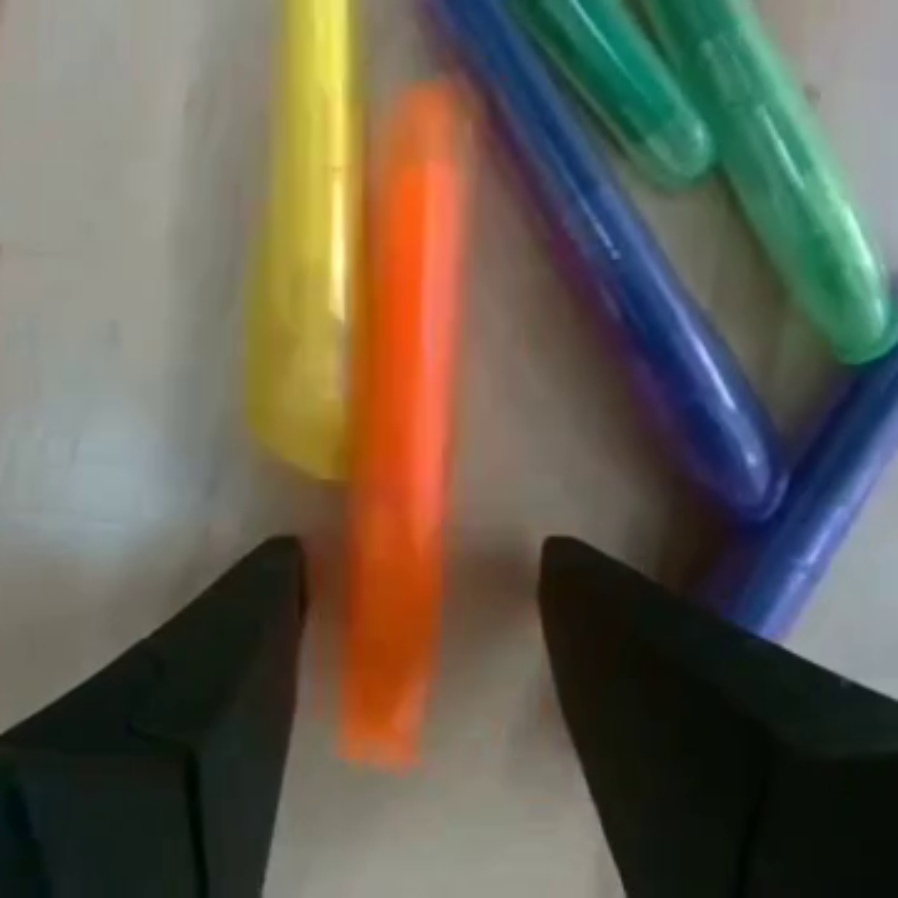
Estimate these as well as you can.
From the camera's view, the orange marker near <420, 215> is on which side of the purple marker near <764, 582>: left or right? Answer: left
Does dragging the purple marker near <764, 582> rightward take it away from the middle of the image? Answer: yes
